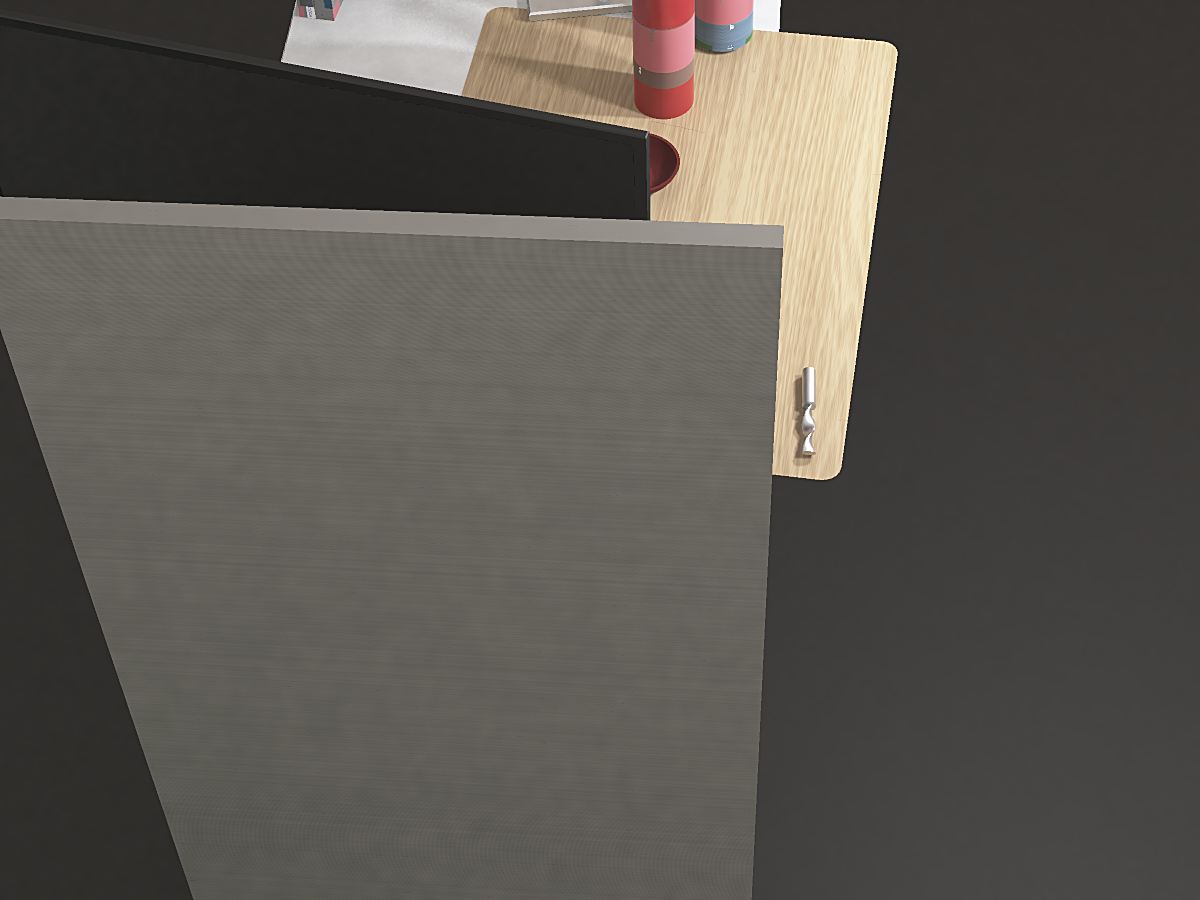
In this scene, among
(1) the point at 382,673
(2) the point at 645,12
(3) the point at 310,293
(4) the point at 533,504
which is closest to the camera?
(3) the point at 310,293

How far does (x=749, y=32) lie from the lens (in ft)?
7.658

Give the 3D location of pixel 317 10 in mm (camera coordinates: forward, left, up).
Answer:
(2383, 293, 455)

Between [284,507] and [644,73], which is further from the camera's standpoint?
[644,73]

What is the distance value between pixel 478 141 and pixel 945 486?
1431mm

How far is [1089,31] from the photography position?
11.361ft

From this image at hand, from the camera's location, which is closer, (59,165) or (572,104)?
(59,165)

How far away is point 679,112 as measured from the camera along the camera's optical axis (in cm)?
227.9

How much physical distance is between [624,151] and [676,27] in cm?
65.0

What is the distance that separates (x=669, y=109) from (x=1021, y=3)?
140.6 centimetres

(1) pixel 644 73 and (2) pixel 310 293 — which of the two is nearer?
(2) pixel 310 293

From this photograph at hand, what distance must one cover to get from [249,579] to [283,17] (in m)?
1.937

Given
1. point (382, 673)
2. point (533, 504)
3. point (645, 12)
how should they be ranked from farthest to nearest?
point (645, 12) > point (382, 673) > point (533, 504)

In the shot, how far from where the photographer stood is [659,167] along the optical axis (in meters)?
2.230

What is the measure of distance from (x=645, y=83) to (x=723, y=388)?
2.530 feet

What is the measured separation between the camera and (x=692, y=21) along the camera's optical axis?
2209 millimetres

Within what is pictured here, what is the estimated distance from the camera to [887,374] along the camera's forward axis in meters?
3.040

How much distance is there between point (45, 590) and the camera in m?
2.853

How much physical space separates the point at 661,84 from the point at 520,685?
685mm

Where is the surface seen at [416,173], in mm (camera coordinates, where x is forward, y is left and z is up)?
(1656, 132, 199)

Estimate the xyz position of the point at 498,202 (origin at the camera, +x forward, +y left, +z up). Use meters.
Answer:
(1.654, 0.073, 0.178)

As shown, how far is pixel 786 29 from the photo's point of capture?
11.433 feet

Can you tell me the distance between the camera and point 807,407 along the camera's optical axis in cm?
202.4
